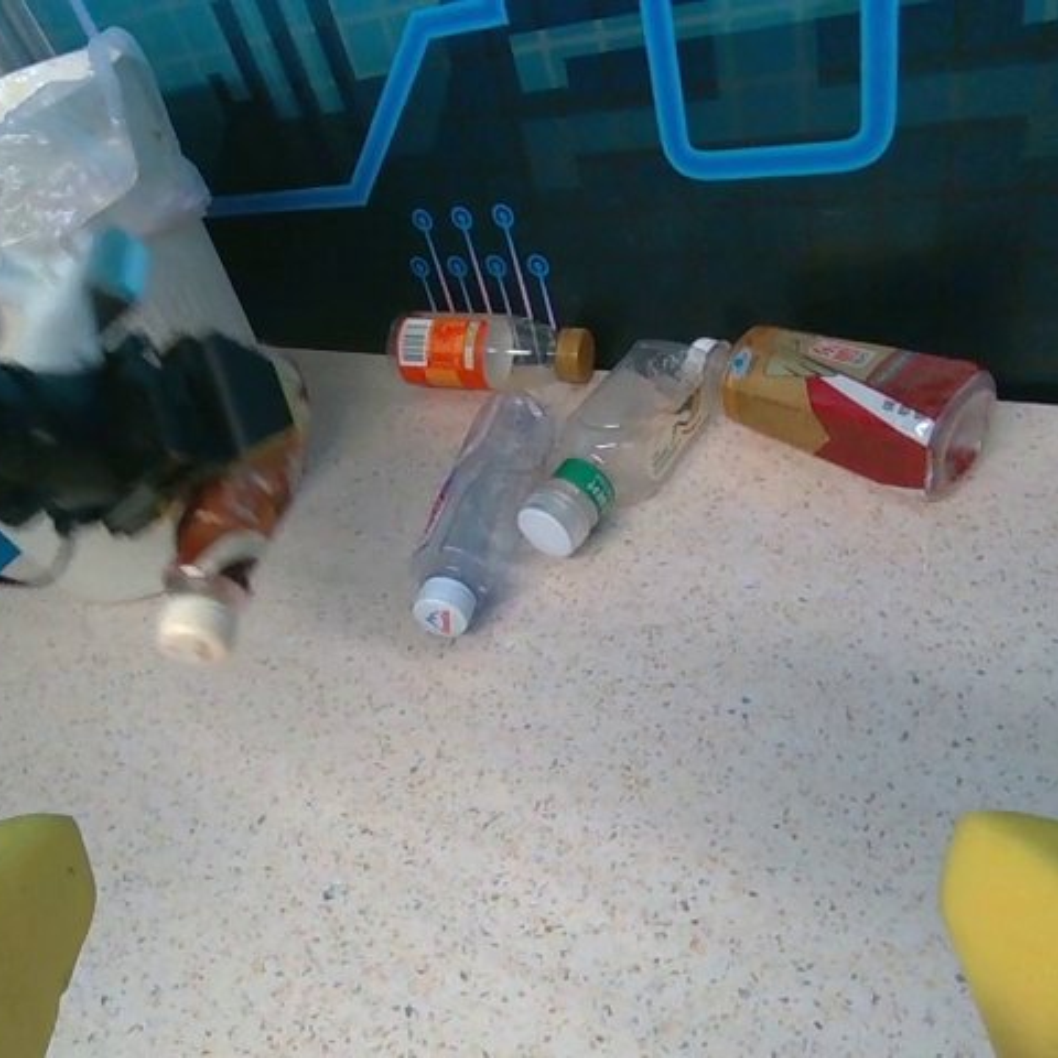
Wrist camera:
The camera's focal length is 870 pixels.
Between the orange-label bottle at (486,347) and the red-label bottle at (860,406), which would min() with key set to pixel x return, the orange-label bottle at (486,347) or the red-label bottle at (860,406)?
the orange-label bottle
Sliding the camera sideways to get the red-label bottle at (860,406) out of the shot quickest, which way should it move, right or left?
left
